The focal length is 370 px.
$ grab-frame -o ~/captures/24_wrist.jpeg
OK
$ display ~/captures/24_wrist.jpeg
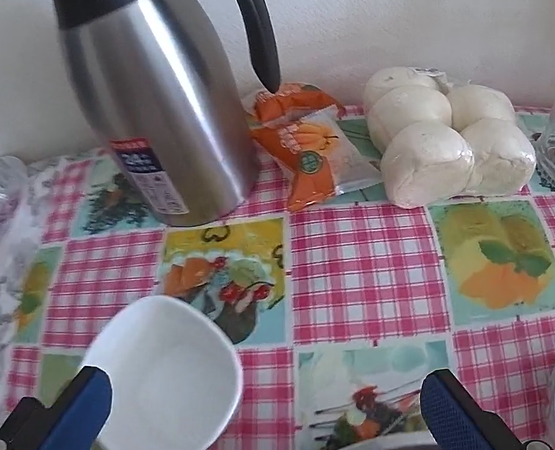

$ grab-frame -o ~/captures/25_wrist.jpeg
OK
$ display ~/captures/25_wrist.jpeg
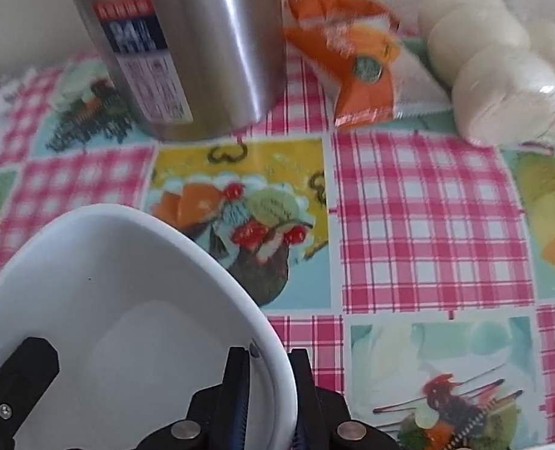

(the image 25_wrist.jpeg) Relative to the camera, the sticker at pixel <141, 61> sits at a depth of 190 mm.
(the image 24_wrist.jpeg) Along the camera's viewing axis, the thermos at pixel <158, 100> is 246 mm out.
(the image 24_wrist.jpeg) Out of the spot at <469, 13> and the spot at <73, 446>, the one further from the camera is the spot at <469, 13>.
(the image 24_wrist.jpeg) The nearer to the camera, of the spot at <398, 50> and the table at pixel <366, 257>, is the table at pixel <366, 257>.
